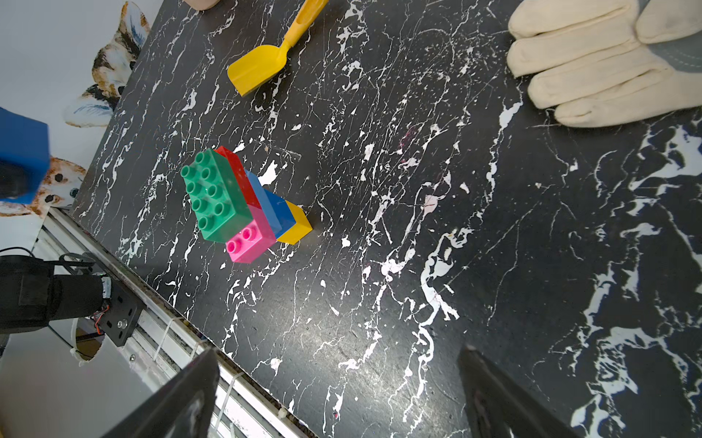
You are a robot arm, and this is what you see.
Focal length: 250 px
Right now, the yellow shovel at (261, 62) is 40.0 centimeters from the gripper tips.
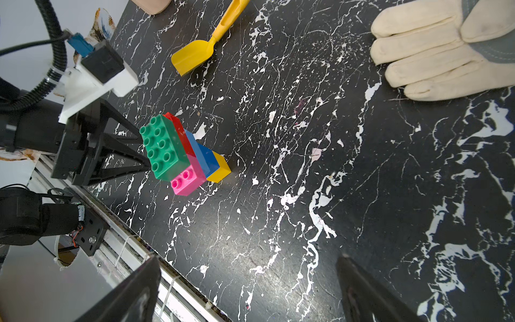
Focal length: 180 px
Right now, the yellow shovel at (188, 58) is 40.0 centimeters from the gripper tips.
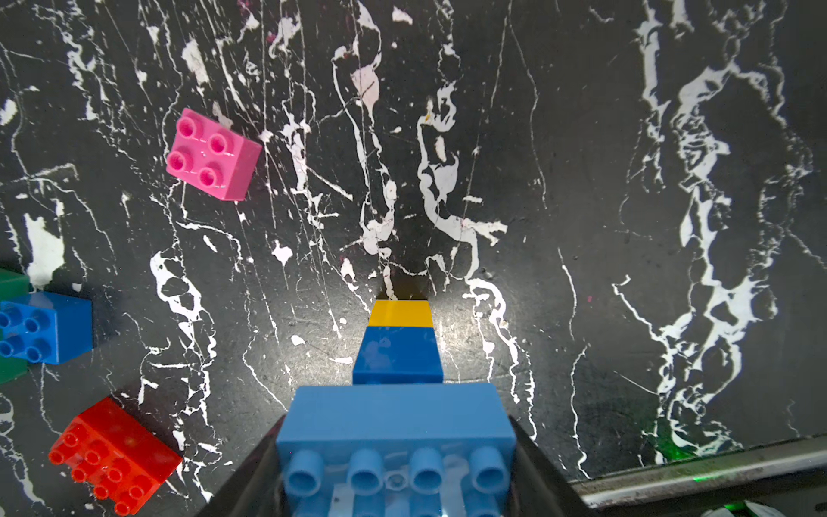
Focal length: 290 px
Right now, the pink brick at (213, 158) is 14.7 centimeters from the gripper tips.
